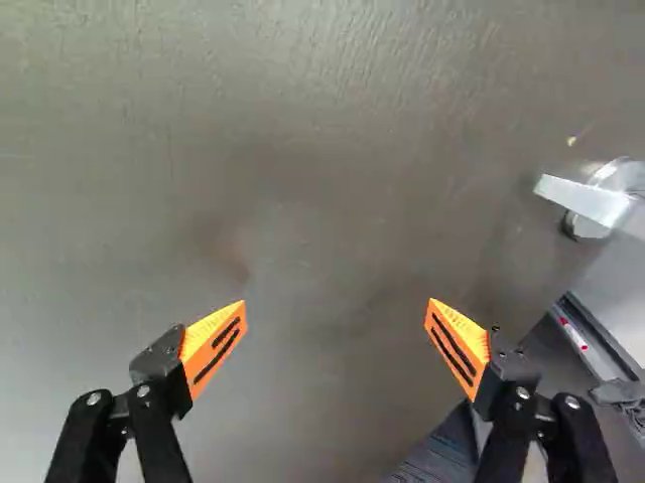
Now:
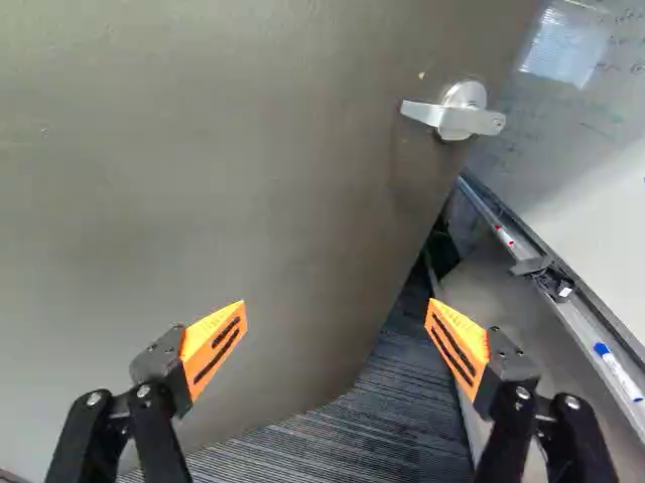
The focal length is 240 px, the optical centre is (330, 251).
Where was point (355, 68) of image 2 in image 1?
[485, 119]
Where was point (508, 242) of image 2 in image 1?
[580, 345]
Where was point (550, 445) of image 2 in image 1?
on the gripper
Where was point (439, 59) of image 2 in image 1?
[603, 126]
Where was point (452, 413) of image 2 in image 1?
out of view
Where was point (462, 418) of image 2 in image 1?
out of view
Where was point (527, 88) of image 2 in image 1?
hidden
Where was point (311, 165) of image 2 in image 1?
[380, 245]
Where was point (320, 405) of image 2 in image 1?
out of view
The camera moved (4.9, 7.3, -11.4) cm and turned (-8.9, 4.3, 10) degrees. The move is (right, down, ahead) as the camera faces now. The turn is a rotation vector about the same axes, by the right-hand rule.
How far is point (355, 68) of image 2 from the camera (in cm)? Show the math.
In image 1: (485, 119)
Lens distortion: small
Without the rotation = (485, 119) rotated by (8.9, -4.3, -10) degrees = (447, 47)
Parallax in x = 447 - 355 = 92 px
Pixels from centre = 447 - 330 = 117 px
Depth = (focal length * move right - pixels from centre * move ahead) / parallax = (240 * 4.9 - 117 * (-11.4)) / 92 = (1176 - (-1333.8)) / 92 = 2509.8 / 92 = 27.3 cm
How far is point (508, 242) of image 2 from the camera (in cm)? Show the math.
In image 1: (580, 345)
Lens distortion: too large to triangulate
Depth ≈ 81.4 cm
